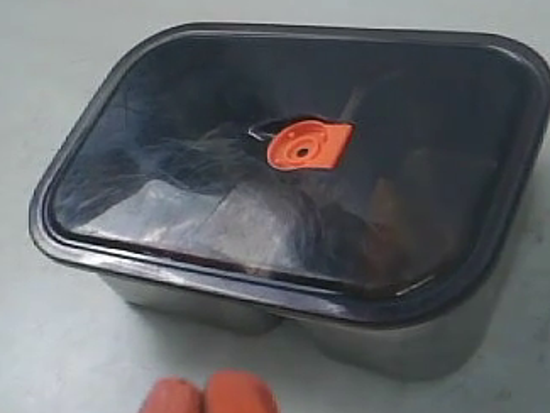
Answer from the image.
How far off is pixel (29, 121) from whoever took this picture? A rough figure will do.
~563mm
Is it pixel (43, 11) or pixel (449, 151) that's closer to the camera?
pixel (449, 151)
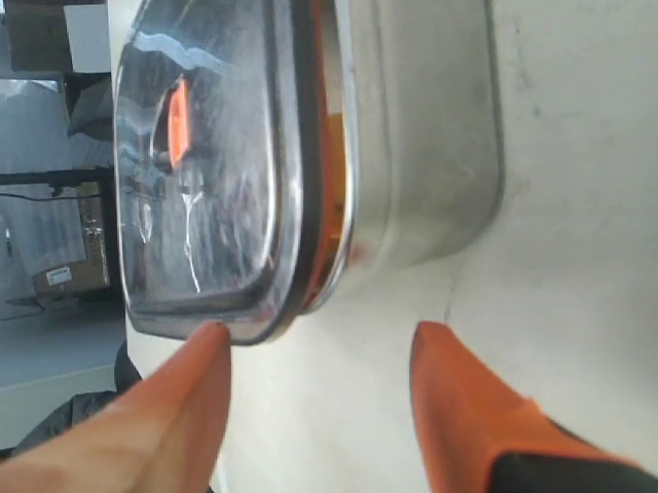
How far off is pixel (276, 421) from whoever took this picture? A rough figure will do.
~324mm
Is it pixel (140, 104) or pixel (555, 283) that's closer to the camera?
pixel (555, 283)
